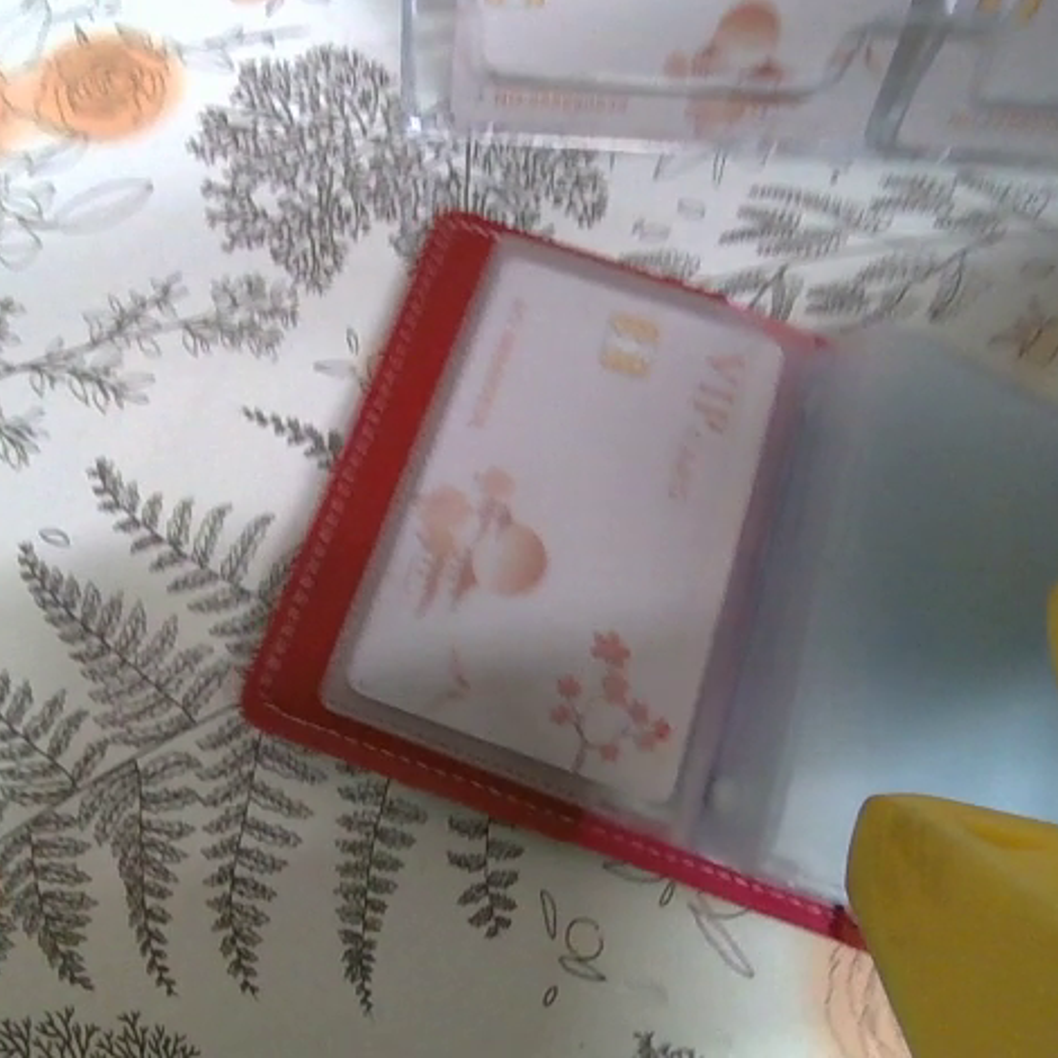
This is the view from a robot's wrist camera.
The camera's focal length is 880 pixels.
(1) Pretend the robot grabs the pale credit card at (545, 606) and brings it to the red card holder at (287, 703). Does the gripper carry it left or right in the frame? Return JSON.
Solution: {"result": "left"}
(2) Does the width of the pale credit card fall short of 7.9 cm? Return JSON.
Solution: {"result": true}
